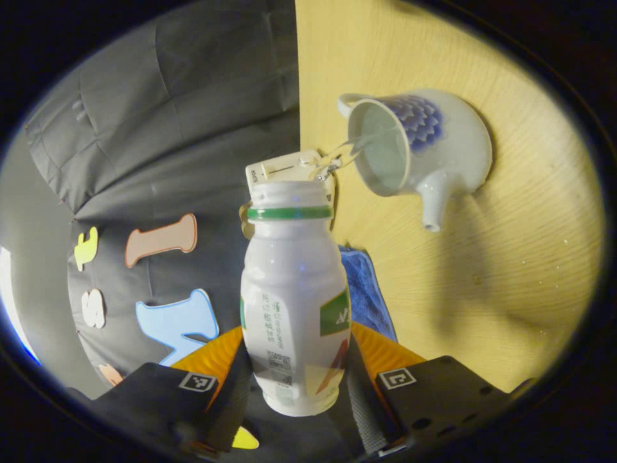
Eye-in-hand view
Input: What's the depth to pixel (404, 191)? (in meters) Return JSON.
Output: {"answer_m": 0.130}
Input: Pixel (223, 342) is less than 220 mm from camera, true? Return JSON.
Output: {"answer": true}
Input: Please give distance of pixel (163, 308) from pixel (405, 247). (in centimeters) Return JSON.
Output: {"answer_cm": 59.1}
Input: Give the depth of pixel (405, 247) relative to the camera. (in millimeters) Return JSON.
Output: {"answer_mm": 263}
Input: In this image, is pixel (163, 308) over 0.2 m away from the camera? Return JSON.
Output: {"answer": true}
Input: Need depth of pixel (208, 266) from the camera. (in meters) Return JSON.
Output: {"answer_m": 0.485}
